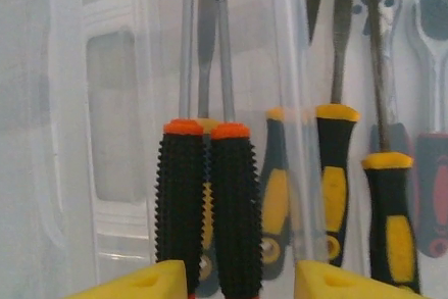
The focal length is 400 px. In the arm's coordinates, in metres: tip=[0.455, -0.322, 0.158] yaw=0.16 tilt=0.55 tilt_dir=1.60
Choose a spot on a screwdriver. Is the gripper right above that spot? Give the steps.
Screwdriver: at (392, 246)
Going straight down, the gripper lands at: (238, 272)
Offset right in the picture ≈ 0.057 m
Offset up in the picture ≈ -0.001 m
Picture right, in the arm's axes = (cos(yaw), sin(yaw)) = (cos(0.16), sin(0.16)) = (0.987, 0.159)
Picture up, in the arm's axes = (-sin(yaw), cos(yaw)) = (-0.159, 0.987)
Move = offset right × picture right + offset up × picture up = 0.057 × (0.987, 0.159) + (-0.001) × (-0.159, 0.987) = (0.056, 0.008) m
Goal = tip + move = (0.455, -0.322) + (0.056, 0.008) = (0.511, -0.314) m
Distance to move = √(0.056² + 0.008²) = 0.057 m
Lined up (within 0.02 m)? 0.057 ≥ 0.02, so no
